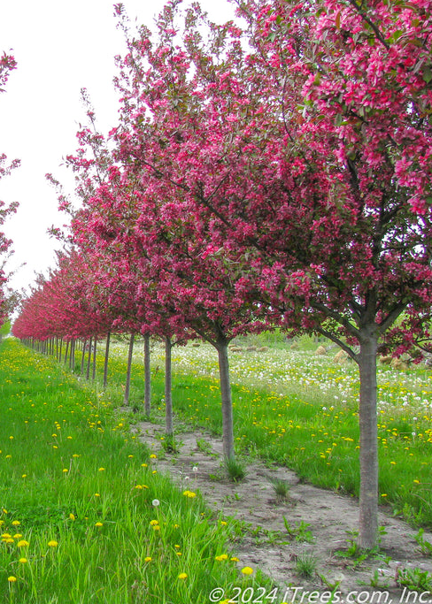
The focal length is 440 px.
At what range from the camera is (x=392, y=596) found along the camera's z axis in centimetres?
342

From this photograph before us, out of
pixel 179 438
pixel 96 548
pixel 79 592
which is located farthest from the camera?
pixel 179 438

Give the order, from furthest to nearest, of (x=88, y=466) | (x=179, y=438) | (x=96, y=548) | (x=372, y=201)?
(x=179, y=438) → (x=88, y=466) → (x=372, y=201) → (x=96, y=548)

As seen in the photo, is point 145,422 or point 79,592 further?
point 145,422

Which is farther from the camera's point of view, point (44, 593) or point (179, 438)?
point (179, 438)

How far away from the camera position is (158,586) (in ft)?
9.36

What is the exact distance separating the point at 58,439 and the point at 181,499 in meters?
3.14

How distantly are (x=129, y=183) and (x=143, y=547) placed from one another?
182 inches

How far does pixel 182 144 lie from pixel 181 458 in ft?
17.4

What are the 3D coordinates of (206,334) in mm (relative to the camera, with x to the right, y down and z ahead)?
(-161, 567, 7629)

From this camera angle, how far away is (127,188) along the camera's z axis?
21.3 ft

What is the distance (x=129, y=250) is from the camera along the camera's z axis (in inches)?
240

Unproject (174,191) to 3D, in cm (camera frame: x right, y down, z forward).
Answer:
(-51, -137, 547)

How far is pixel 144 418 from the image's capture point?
1100cm

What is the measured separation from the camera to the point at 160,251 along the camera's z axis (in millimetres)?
5362

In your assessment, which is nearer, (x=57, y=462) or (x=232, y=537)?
(x=232, y=537)

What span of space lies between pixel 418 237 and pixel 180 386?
1171 centimetres

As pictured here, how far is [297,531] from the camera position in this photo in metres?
4.58

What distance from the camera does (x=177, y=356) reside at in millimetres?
28798

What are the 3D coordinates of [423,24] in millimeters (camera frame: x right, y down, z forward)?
(1073, -1437, 2294)

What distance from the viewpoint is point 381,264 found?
4221 millimetres

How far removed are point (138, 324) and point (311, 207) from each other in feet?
22.1

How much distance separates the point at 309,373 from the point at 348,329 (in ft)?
44.4
